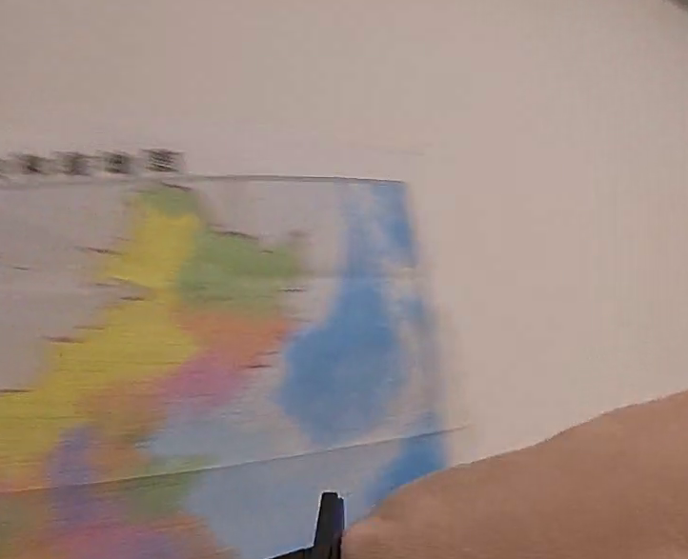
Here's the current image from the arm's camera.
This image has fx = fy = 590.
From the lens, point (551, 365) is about 66.9 centimetres away.
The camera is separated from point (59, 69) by 55.6 centimetres.
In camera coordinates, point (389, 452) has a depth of 55.9 centimetres.
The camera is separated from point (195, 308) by 53.2 centimetres.
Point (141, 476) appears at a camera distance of 46.5 centimetres.
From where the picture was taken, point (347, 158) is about 64.8 centimetres away.
